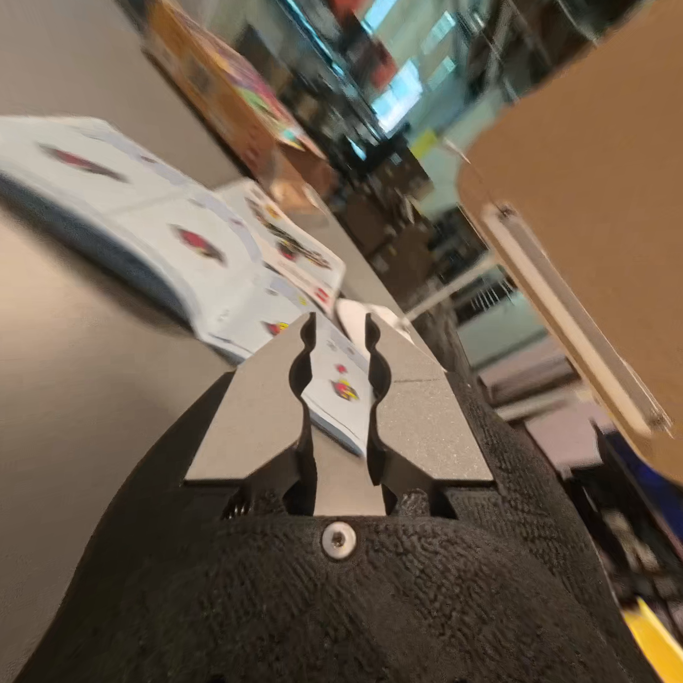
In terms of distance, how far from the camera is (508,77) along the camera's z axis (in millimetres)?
4710

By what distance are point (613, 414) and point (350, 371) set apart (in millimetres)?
216

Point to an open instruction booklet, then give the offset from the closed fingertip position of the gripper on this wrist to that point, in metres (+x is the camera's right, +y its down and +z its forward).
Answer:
(155,221), offset (-0.097, -0.049, -0.003)

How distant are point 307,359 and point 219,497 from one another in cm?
5.6

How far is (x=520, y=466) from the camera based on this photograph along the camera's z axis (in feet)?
0.217

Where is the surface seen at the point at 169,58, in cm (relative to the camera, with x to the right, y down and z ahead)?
(-16.6, -27.3, 27.6)

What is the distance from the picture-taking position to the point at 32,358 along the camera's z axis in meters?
0.102

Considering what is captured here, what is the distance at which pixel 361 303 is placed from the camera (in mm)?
346

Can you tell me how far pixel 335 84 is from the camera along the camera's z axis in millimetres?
4067

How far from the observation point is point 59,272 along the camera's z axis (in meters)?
0.123

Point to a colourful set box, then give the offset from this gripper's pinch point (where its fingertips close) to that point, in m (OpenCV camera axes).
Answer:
(229, 100), offset (-0.108, -0.220, 0.124)

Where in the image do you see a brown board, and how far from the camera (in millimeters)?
[591, 185], 235 millimeters

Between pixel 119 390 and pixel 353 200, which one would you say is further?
pixel 353 200

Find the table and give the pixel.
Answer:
[74, 332]

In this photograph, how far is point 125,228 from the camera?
134 millimetres

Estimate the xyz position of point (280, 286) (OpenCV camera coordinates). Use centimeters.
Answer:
(-4.9, -4.4, 23.0)

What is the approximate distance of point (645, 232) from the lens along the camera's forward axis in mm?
228

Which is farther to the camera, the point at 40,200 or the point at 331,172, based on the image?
the point at 331,172

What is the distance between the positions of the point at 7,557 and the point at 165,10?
1.341 ft

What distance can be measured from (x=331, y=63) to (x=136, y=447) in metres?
5.232

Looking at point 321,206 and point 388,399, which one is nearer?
point 388,399
